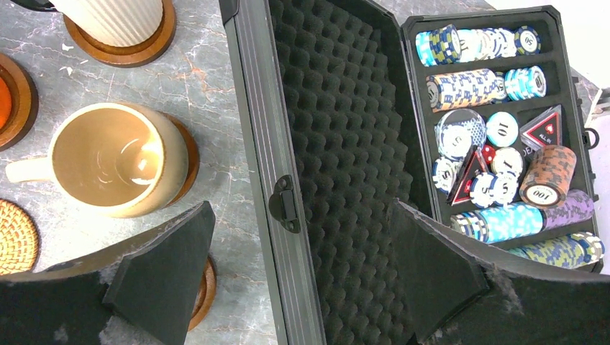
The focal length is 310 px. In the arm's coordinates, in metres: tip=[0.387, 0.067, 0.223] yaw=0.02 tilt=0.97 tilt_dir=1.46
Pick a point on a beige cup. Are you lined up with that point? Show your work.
Beige cup: at (115, 163)
Spot straight below the gripper: (292, 206)
Error right in the picture ≈ -0.151 m
Error up in the picture ≈ 0.037 m
Picture right, in the arm's axes = (cos(yaw), sin(yaw)) = (cos(0.02), sin(0.02)) = (1.000, 0.020)
Picture up, in the arm's axes = (-sin(yaw), cos(yaw)) = (-0.020, 1.000)
Move = error right × picture right + error up × picture up = -0.151 × (1.000, 0.020) + 0.037 × (-0.020, 1.000) = (-0.152, 0.034) m
Target = tip + move = (0.387, 0.067) + (-0.152, 0.034) = (0.235, 0.101) m
Length of the move = √((-0.152)² + 0.034²) = 0.156 m
Lined up (within 0.02 m)? 0.156 ≥ 0.02, so no
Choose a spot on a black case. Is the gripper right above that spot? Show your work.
Black case: at (285, 253)
Spot straight below the gripper: (292, 206)
Error right in the picture ≈ -0.002 m
Error up in the picture ≈ -0.029 m
Picture right, in the arm's axes = (cos(yaw), sin(yaw)) = (cos(0.02), sin(0.02)) = (1.000, 0.020)
Picture up, in the arm's axes = (-sin(yaw), cos(yaw)) = (-0.020, 1.000)
Move = error right × picture right + error up × picture up = -0.002 × (1.000, 0.020) + (-0.029) × (-0.020, 1.000) = (-0.001, -0.029) m
Target = tip + move = (0.387, 0.067) + (-0.001, -0.029) = (0.386, 0.038) m
Length of the move = √((-0.001)² + (-0.029)²) = 0.029 m
Lined up (within 0.02 m)? 0.029 ≥ 0.02, so no
